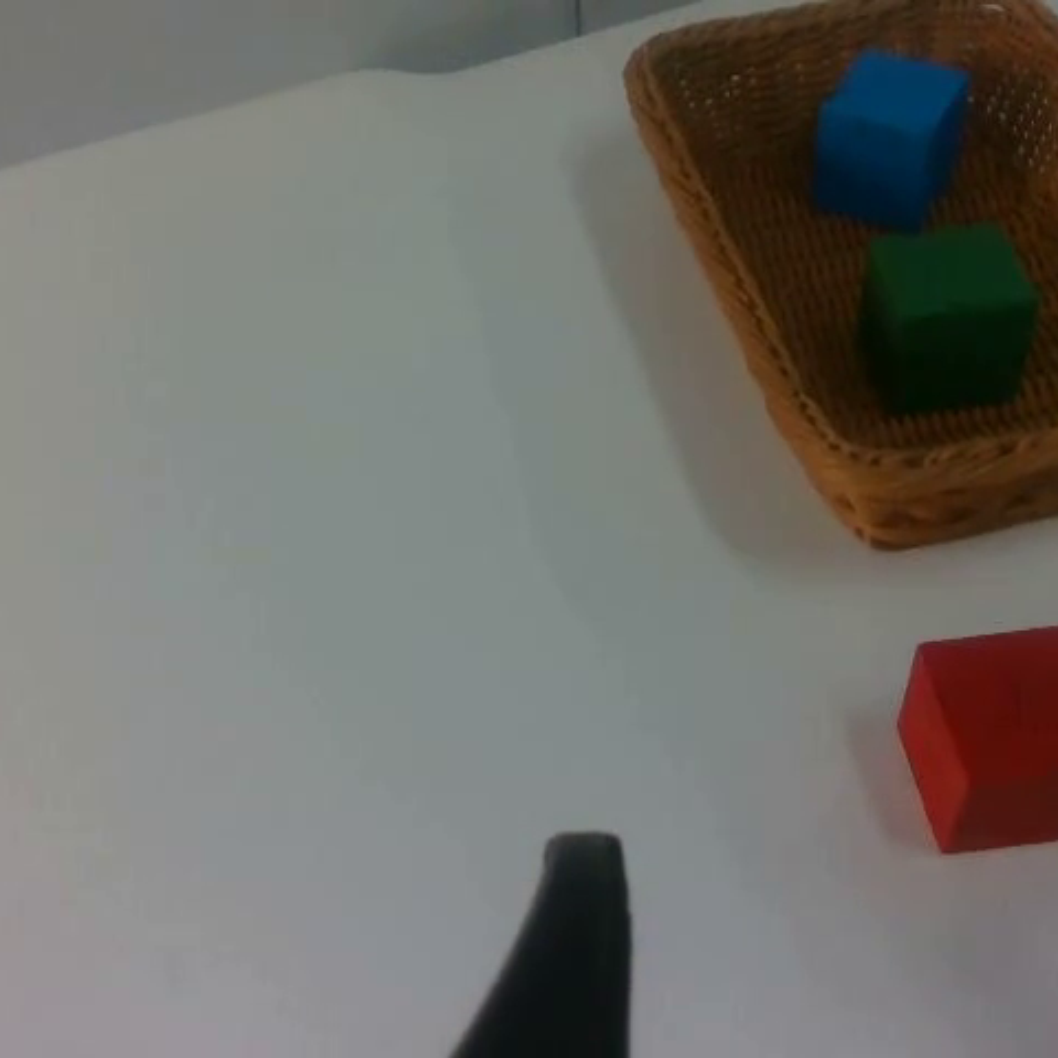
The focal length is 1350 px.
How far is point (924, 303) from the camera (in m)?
0.495
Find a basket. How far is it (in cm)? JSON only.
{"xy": [761, 331], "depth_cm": 49.0}
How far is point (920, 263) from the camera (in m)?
0.509
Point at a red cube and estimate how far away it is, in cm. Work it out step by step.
Pixel: (1012, 735)
Endpoints: (1002, 632), (1028, 842)
Span in the image = sqrt((1028 - 1002)**2 + (842 - 632)**2) = 212 px
Actual span ~ 6.5 cm
Distance = focal length * actual span / span in the image = 1350 * 6.5 / 212 = 41.4 cm
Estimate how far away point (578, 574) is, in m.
0.505
